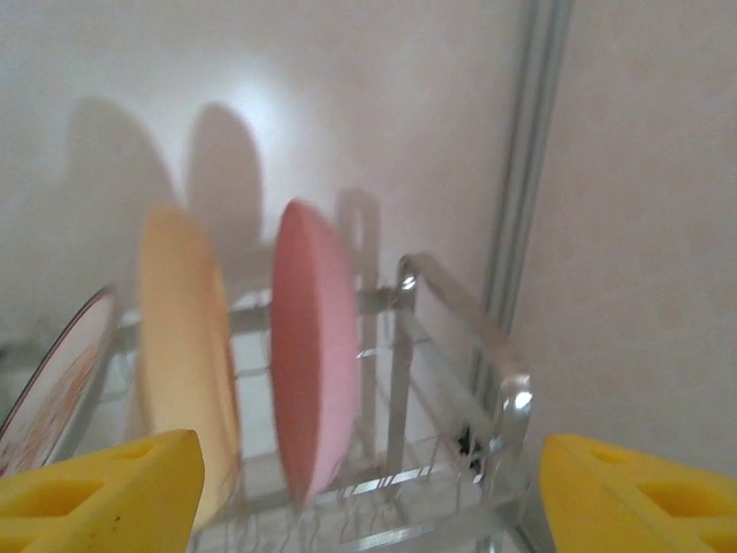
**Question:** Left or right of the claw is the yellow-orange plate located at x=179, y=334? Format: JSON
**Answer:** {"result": "left"}

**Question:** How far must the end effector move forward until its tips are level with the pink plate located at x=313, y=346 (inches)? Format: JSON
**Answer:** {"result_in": 4.9}

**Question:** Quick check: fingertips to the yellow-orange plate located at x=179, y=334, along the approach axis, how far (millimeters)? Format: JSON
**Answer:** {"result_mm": 106}

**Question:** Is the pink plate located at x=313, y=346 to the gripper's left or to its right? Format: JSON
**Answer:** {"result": "left"}

